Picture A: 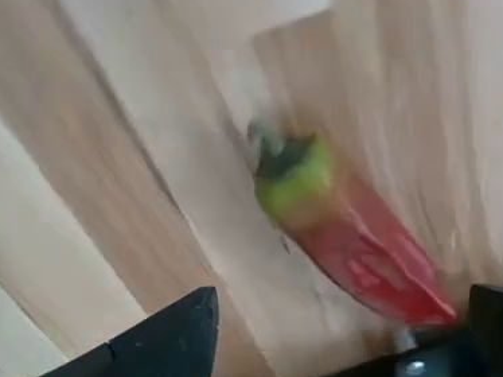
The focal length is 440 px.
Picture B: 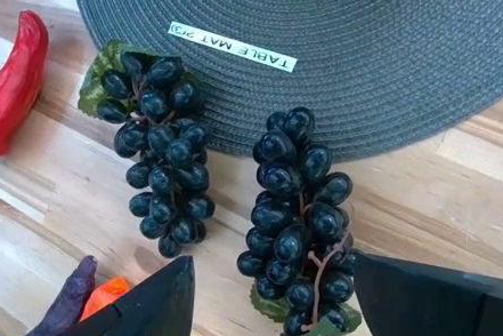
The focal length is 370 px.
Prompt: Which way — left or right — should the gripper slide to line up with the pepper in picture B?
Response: left

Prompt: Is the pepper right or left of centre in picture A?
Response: right

